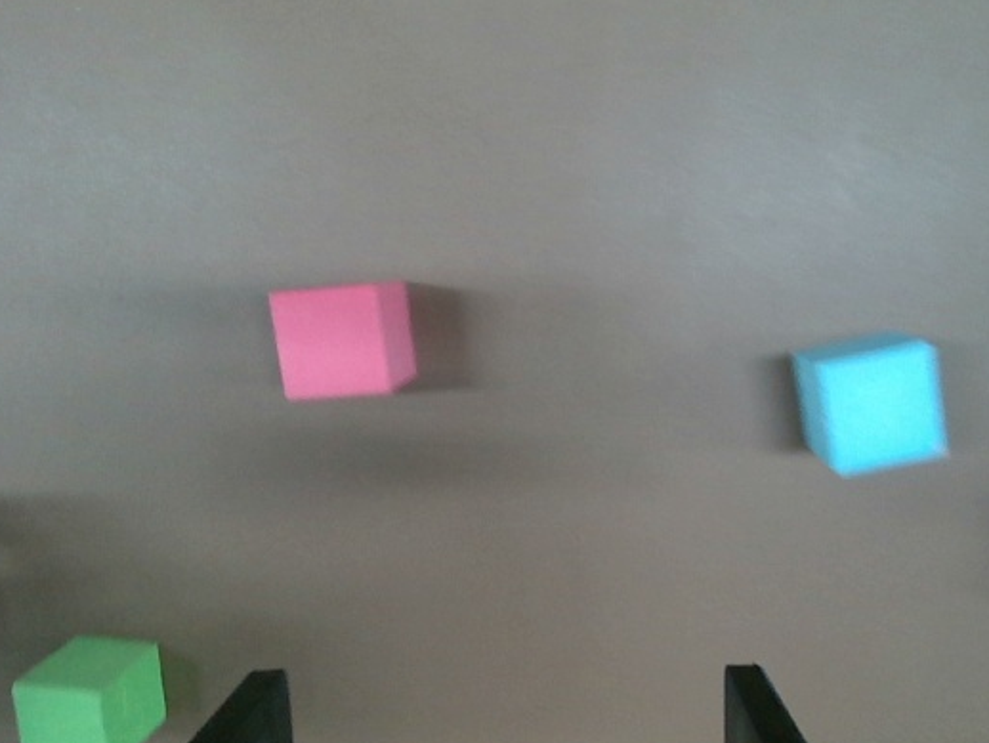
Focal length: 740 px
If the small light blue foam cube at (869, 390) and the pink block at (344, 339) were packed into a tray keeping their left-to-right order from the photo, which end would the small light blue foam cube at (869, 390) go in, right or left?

Right.

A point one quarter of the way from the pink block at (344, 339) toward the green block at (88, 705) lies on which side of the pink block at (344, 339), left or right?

Left.

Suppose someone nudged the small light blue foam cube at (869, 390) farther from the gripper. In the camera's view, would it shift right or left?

Right.

